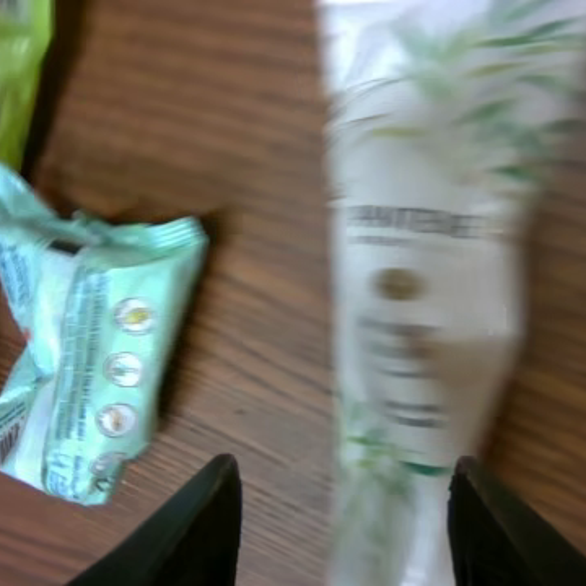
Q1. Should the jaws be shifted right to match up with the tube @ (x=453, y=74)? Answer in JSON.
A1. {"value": true}

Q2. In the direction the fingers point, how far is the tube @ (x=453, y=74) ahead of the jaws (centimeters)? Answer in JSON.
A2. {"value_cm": 9.5}

